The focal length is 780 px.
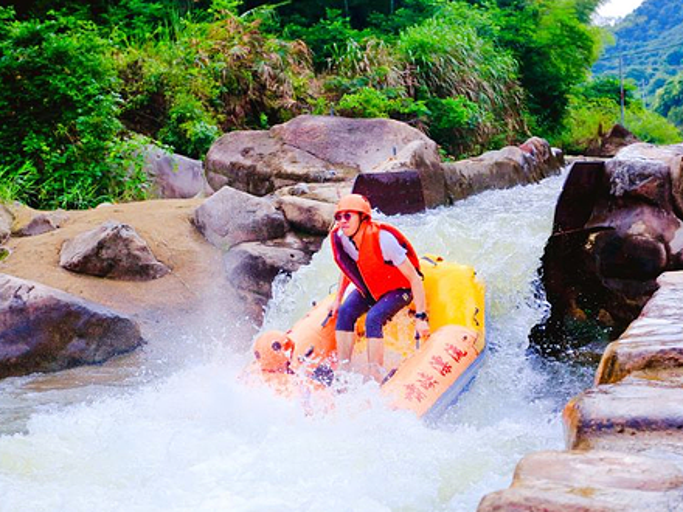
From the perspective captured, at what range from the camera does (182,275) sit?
6.94 m

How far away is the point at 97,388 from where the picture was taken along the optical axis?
17.4 ft

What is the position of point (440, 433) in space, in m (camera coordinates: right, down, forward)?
(0.50, 0.90, 3.95)

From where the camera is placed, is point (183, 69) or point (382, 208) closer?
point (382, 208)

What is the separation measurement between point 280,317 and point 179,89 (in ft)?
18.4

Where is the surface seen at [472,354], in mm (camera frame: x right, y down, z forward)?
(816, 614, 4829)

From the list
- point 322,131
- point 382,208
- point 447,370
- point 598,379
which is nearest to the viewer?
point 598,379

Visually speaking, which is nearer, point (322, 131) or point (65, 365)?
point (65, 365)

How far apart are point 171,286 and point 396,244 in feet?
8.91

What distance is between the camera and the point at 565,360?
19.9 ft

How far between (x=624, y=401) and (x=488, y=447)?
5.03ft

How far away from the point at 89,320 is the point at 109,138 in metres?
3.74

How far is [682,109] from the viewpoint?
2971 centimetres

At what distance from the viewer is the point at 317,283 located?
22.7 ft

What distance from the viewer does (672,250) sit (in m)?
5.64

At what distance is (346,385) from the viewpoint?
438 centimetres

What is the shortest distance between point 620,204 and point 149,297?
12.9ft

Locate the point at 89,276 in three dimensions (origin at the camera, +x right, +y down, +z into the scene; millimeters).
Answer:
(-2109, 175, 6534)

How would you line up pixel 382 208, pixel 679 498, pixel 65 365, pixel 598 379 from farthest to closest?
pixel 382 208
pixel 65 365
pixel 598 379
pixel 679 498

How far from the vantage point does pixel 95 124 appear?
8884 mm

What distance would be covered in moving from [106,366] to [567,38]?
1562cm

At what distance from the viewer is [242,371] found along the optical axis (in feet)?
15.1
